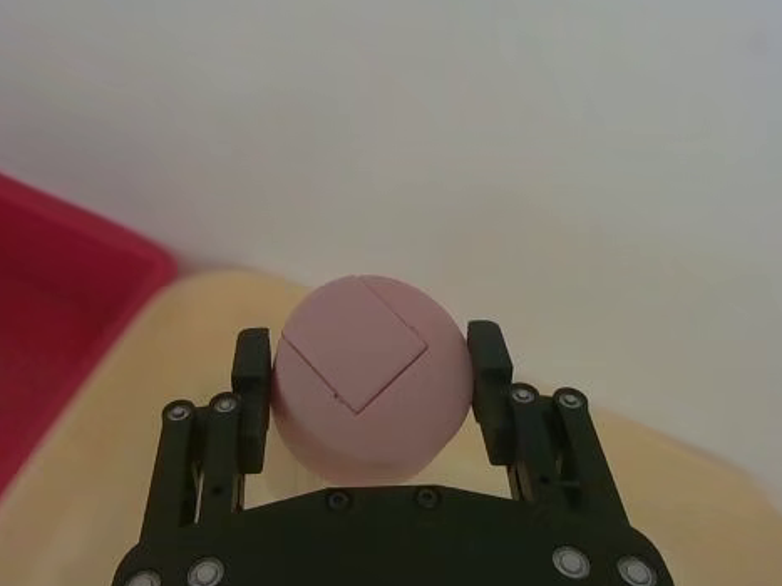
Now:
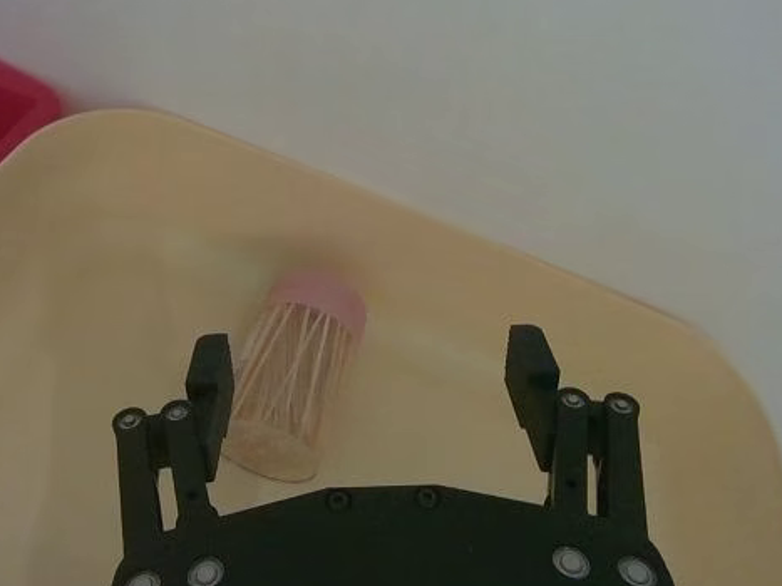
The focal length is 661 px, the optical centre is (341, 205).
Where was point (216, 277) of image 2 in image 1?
hidden
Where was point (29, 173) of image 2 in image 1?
[145, 325]
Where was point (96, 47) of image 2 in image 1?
[200, 215]
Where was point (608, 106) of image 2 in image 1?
[641, 280]
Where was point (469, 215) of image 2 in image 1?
[521, 363]
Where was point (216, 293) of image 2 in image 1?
hidden
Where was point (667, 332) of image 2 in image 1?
[708, 474]
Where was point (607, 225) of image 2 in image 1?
[645, 376]
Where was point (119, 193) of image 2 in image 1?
[212, 336]
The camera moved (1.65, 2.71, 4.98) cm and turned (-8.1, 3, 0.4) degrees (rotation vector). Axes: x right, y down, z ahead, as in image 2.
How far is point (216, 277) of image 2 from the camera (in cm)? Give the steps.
Same point in image 1: hidden, so can't triangulate
Depth by eye ≈ 32.6 cm
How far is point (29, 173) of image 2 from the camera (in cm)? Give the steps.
Same point in image 1: (145, 325)
Lens distortion: small
With the camera's turn undone = (145, 325) rotated by (8.1, -3, -0.4) degrees = (111, 233)
Parallax in x = 111 - 29 = 82 px
Pixels from centre = 111 - 341 = -230 px
Depth = (focal length × move right - pixels from centre × move ahead) / parallax = (661 × 1.65 - (-230) × 4.98) / 82 = (1090.65 - (-1145.4)) / 82 = 2236.05 / 82 = 27.3 cm
